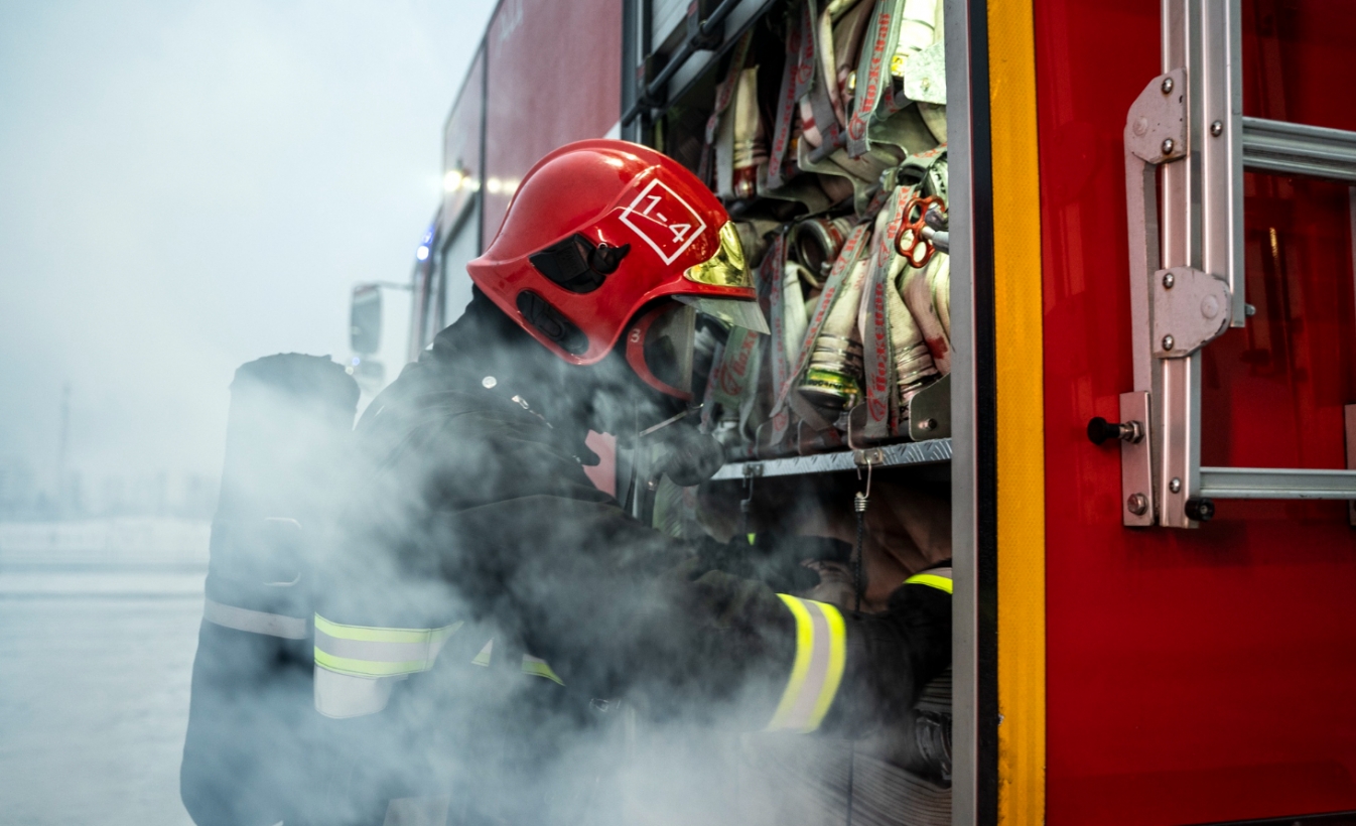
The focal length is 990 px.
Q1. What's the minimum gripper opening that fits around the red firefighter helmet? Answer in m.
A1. 0.29 m

